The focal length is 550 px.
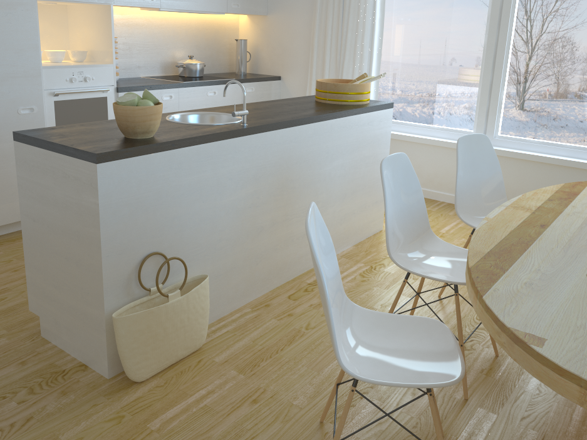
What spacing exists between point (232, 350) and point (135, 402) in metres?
0.50

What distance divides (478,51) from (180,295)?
3394mm

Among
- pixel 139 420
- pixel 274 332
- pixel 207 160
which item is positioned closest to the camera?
pixel 139 420

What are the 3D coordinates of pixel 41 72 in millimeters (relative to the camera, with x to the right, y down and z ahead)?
(-1679, -984, 3614)

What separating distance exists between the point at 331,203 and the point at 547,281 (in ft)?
6.23

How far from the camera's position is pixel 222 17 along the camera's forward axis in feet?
18.3

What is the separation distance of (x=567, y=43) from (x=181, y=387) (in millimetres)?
3687

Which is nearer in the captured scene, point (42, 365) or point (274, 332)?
point (42, 365)

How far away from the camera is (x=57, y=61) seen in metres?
3.95

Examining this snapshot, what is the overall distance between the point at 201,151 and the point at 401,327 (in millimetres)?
1152

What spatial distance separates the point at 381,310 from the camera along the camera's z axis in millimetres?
2977

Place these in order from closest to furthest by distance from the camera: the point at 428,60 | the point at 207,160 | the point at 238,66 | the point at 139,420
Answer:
the point at 139,420
the point at 207,160
the point at 428,60
the point at 238,66

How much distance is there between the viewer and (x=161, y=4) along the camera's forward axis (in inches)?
176

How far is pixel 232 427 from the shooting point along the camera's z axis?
2.09 m

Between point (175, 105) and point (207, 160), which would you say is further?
point (175, 105)

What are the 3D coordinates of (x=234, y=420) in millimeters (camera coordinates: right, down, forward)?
(-220, 746, 2124)

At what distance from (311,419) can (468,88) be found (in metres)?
3.40

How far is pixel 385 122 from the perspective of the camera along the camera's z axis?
3818 millimetres

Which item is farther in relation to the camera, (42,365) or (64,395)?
(42,365)

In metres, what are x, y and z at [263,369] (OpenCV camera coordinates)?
(-0.13, 0.64, 2.43)

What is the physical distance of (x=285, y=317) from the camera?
2865mm

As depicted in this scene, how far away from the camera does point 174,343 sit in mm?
2380

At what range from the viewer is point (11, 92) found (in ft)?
11.4
